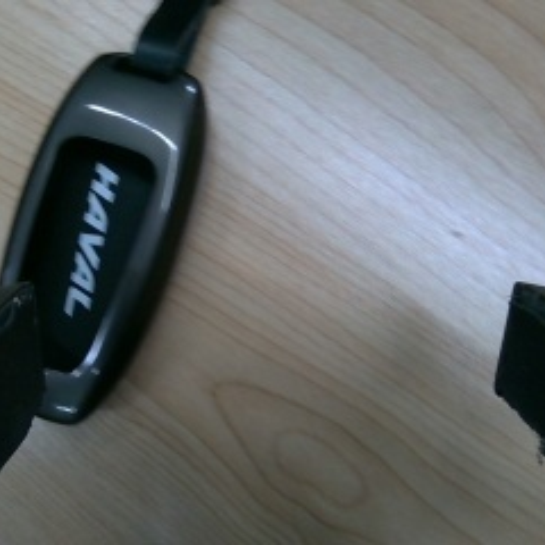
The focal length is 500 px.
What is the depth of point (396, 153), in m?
0.12
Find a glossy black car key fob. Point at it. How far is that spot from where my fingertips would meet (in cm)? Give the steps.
Where the fingertips would meet: at (263, 300), depth ≈ 11.2 cm
Glossy black car key fob: at (110, 189), depth ≈ 11.8 cm
Forward = object depth - fingertip depth = 11.8 - 11.2 = 0.6 cm
Right of the fingertips ≈ -3.6 cm
Down from the fingertips ≈ -2.6 cm
Total distance = sqrt(forward^2 + right^2 + down^2) = sqrt(0.6^2 + (-3.6)^2 + (-2.6)^2) = 4.5 cm
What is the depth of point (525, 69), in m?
0.12
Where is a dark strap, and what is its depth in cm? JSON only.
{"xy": [169, 35], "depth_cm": 11.9}
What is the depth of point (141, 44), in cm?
11.7
